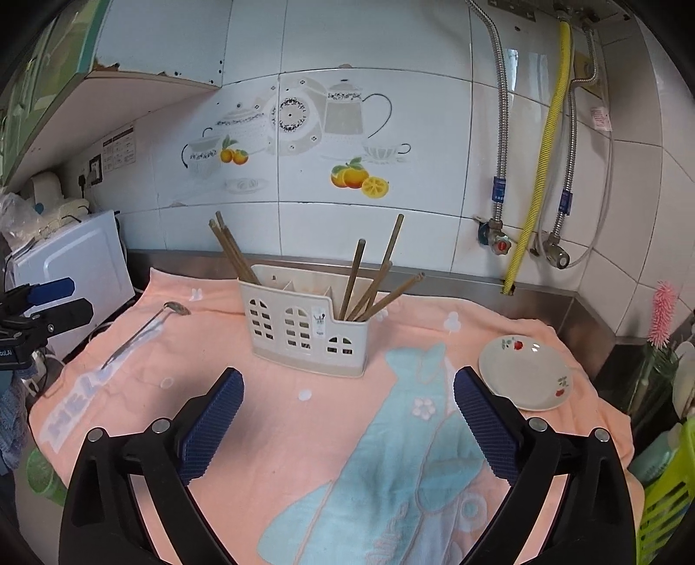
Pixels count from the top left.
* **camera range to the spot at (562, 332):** 46 centimetres
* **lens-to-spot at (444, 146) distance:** 37 centimetres
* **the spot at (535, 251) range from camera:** 42 centimetres
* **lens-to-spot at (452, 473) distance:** 25 centimetres
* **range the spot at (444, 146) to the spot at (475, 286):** 26 centimetres
